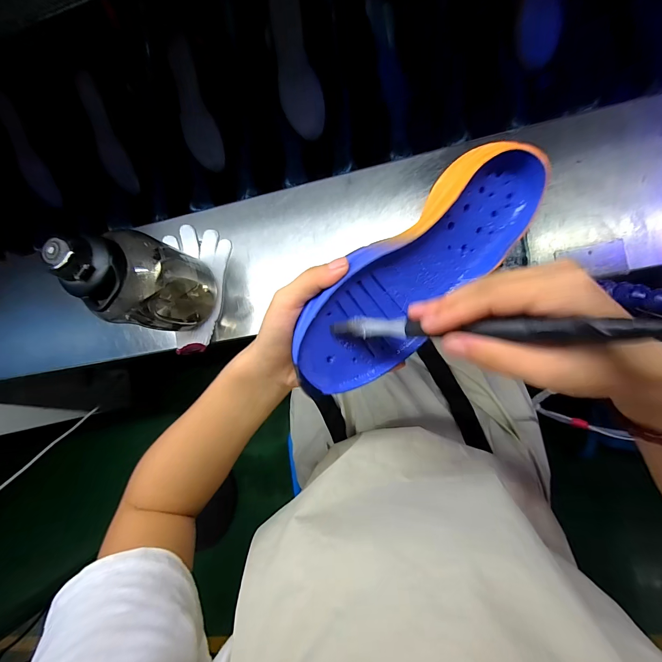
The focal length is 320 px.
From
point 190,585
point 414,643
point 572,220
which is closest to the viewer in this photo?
point 414,643

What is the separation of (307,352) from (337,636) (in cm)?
14.9

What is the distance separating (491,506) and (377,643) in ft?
0.389

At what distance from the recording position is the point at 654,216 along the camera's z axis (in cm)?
44.1

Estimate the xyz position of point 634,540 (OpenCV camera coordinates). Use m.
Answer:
(0.457, 0.316, 0.481)

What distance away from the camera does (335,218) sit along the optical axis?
20.56 inches

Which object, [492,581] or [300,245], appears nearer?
[492,581]

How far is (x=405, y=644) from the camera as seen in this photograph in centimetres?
13.5

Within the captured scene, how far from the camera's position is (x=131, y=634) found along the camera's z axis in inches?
6.71

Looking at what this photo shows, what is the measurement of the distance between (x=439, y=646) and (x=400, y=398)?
28.7 centimetres

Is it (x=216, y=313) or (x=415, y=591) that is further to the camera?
(x=216, y=313)

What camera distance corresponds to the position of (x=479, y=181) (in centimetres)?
25.1

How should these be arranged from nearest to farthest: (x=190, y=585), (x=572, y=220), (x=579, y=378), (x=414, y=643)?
(x=414, y=643), (x=579, y=378), (x=190, y=585), (x=572, y=220)

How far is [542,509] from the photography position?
304mm

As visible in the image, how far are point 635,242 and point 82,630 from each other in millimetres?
680

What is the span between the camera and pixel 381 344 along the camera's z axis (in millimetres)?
257

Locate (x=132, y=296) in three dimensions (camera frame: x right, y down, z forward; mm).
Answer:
(-258, -45, 415)

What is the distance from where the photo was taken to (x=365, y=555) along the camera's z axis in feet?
0.593

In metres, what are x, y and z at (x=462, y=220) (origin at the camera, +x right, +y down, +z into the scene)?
(0.105, -0.088, 0.254)

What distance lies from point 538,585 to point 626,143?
1.886 feet

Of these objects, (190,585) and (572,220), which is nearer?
(190,585)

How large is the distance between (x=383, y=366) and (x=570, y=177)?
437 mm

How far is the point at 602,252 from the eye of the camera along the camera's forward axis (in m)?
0.444
